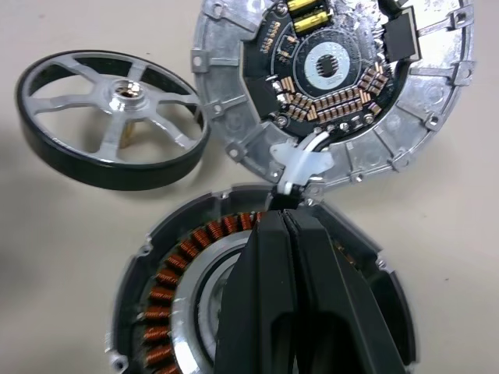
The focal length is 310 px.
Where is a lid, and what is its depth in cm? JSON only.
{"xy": [324, 93], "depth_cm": 11.5}
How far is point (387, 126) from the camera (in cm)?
11.4
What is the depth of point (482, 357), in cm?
12.3
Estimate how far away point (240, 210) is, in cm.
12.5
